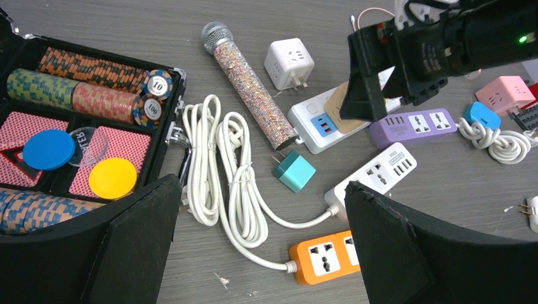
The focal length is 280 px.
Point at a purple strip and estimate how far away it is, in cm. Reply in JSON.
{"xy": [412, 125], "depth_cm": 45.8}
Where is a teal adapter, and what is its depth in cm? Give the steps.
Position in the image: (295, 171)
Endpoints: (281, 181), (301, 156)
Size in pixels = √((301 - 281)² + (181 - 156)²) = 32 px
True size ≈ 4.4 cm
Distance = focal length × true size / size in pixels = 280 × 4.4 / 32 = 38.5 cm
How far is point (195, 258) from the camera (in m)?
0.320
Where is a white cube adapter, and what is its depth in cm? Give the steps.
Position in the image: (288, 63)
Endpoints: (285, 39), (292, 87)
Size in pixels = √((292 - 285)² + (87 - 39)²) = 49 px
True size ≈ 7.5 cm
Distance = focal length × true size / size in pixels = 280 × 7.5 / 49 = 42.9 cm
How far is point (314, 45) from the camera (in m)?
0.528
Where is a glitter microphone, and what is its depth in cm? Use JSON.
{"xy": [250, 79], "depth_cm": 40.3}
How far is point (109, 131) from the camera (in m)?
0.335
